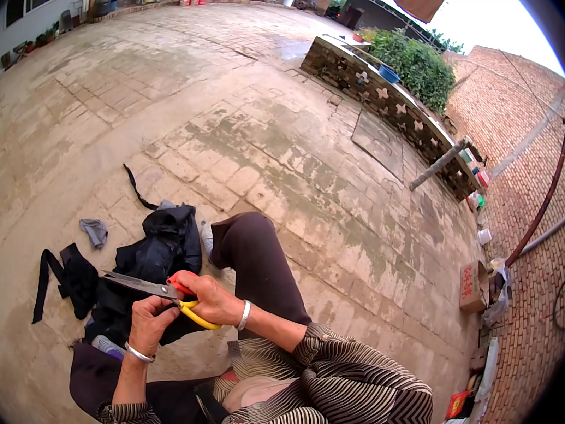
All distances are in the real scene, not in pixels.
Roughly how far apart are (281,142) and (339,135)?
615mm

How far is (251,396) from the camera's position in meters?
0.27

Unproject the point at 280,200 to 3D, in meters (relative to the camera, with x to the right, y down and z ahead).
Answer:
(-0.012, -0.058, 1.140)

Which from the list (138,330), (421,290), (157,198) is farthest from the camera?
(421,290)

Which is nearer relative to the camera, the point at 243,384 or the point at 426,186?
the point at 243,384

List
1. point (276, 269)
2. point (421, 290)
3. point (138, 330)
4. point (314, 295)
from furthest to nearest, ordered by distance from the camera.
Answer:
point (421, 290) > point (314, 295) > point (276, 269) > point (138, 330)

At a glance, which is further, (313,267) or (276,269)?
(313,267)

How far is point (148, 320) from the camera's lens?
0.26 metres

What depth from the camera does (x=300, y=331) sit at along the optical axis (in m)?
0.34

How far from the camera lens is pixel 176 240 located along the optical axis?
734 millimetres

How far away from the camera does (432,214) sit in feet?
5.86

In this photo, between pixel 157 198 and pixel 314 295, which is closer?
pixel 157 198

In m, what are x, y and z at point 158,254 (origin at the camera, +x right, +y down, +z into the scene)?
(-0.423, 0.148, 0.648)

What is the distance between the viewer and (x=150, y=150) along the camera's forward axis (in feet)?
3.20

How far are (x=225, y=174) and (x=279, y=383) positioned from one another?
0.97 meters

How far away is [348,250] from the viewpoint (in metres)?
1.16

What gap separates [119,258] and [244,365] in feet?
2.13

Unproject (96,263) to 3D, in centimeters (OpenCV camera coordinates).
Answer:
(-76.2, 21.5, 63.6)

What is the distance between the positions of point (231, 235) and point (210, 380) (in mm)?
350

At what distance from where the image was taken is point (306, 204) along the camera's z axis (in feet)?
3.97

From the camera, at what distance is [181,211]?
805mm

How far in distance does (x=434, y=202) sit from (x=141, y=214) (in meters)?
2.54

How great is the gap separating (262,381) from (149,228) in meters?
0.65
